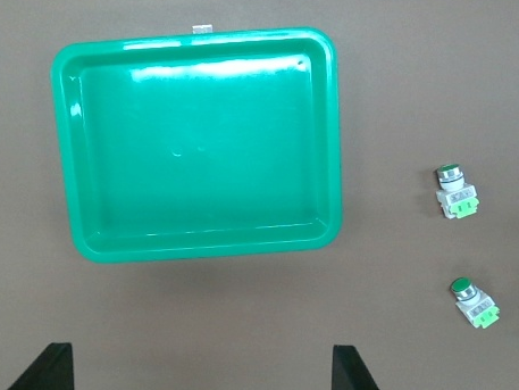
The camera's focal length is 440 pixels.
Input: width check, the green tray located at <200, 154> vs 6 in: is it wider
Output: Yes.
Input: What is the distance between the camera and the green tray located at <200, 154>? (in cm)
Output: Approx. 55.3 cm.
